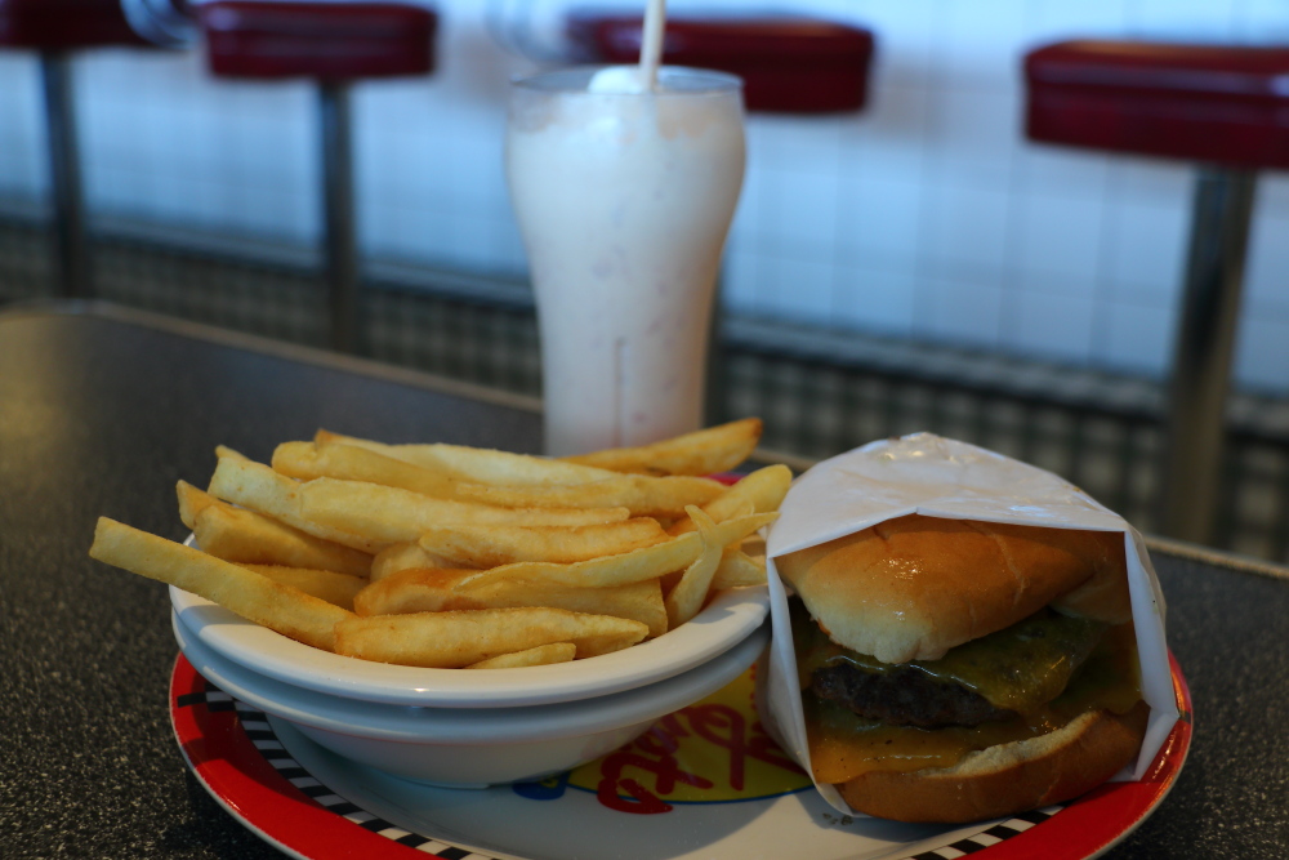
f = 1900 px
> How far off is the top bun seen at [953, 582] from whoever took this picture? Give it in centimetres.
53.0
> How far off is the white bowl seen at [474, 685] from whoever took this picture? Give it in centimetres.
48.3
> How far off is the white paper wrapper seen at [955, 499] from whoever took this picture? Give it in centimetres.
55.3
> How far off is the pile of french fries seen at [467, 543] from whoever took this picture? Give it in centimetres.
53.0
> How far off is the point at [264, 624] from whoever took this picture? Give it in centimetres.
50.8
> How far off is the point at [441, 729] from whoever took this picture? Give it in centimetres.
48.8
